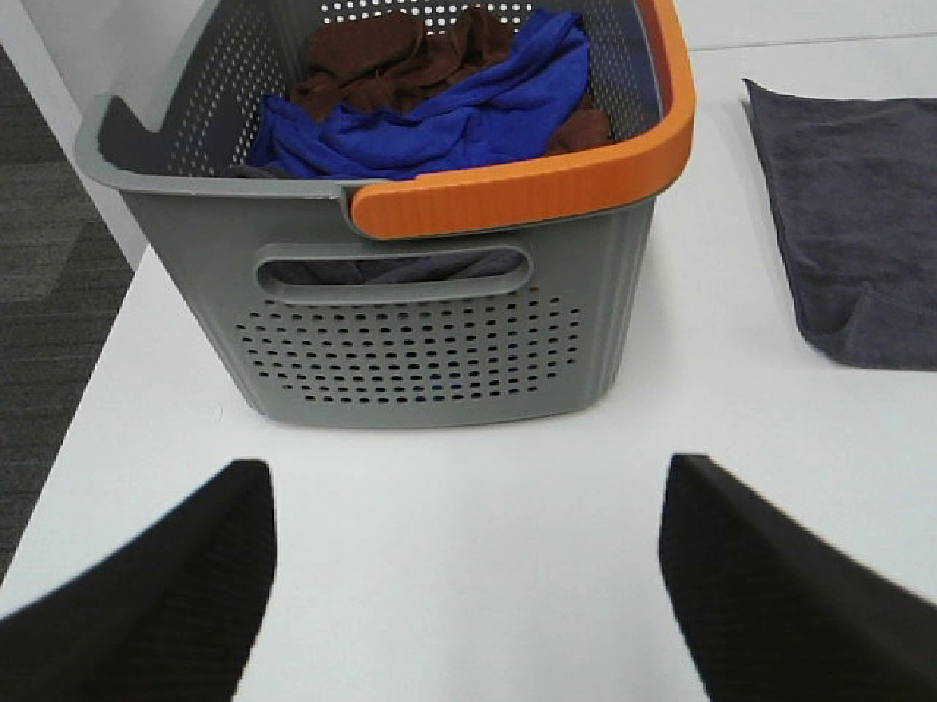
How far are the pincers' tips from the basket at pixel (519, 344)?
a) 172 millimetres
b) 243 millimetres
b

